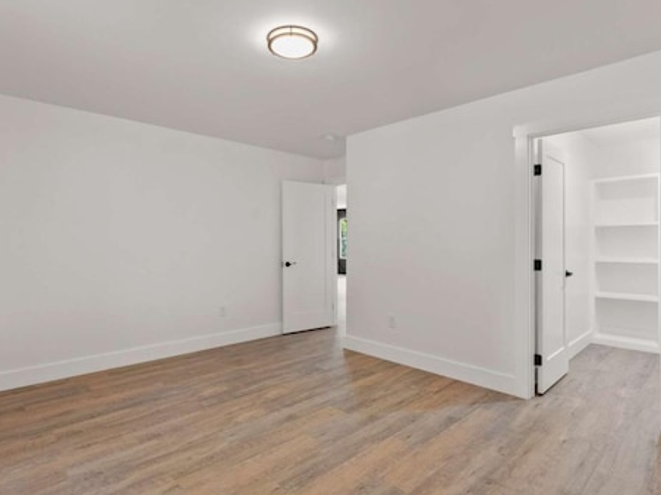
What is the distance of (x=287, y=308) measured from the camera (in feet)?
17.5

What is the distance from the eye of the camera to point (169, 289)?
4.28 meters

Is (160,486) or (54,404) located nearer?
(160,486)

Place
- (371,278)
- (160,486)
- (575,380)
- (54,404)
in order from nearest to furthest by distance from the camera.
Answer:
(160,486), (54,404), (575,380), (371,278)

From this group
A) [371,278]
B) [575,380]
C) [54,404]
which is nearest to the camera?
[54,404]

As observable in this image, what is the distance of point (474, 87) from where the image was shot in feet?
10.3

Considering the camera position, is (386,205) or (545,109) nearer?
(545,109)

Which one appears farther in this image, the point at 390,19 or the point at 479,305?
the point at 479,305

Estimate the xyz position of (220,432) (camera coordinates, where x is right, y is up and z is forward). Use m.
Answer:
(-0.74, -1.24, 2.54)

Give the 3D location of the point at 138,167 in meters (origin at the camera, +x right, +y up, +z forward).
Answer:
(-2.04, 0.84, 4.04)

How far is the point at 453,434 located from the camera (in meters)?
2.56

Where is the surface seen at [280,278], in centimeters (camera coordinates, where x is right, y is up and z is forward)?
(-70, -44, 536)

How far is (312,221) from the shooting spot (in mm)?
5637

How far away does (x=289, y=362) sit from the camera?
4.05 m

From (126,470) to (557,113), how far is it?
3.74m

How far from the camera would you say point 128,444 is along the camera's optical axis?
2376 millimetres

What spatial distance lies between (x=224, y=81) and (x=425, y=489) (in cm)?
300

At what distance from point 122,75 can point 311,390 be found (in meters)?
2.89

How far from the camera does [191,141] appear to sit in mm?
4466

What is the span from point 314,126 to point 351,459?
10.6 ft

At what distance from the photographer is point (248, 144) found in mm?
4975

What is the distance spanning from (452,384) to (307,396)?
1.30m

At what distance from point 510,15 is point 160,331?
414 cm
